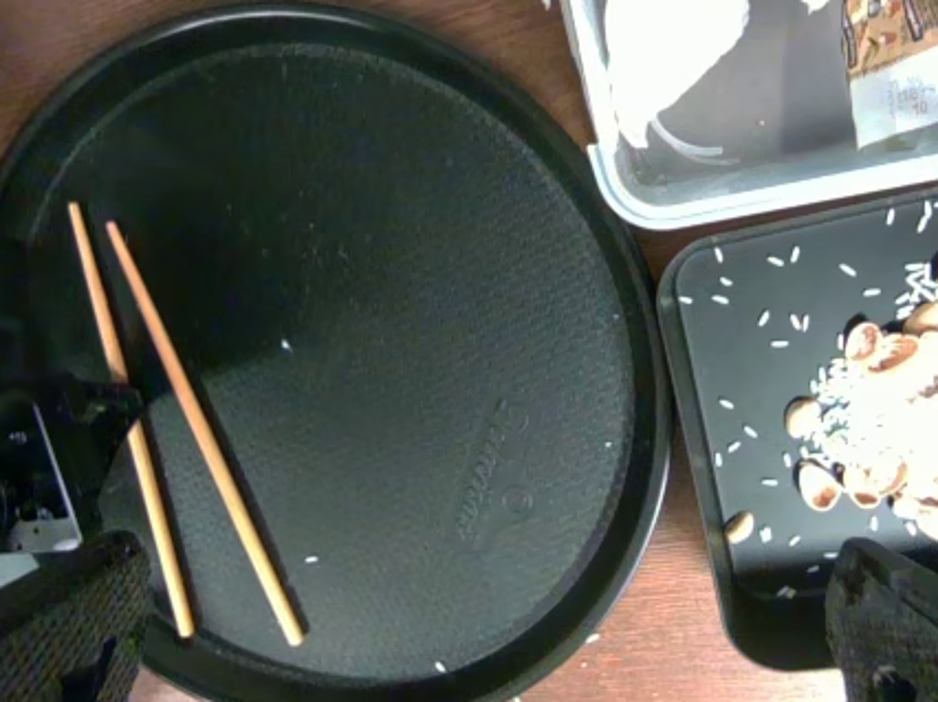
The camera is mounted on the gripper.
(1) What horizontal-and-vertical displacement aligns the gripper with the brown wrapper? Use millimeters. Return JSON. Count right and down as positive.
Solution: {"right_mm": 126, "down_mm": -57}
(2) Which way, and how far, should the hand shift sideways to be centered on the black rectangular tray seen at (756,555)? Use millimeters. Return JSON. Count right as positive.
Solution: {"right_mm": 124}
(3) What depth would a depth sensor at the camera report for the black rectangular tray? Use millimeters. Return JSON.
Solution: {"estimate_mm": 327}
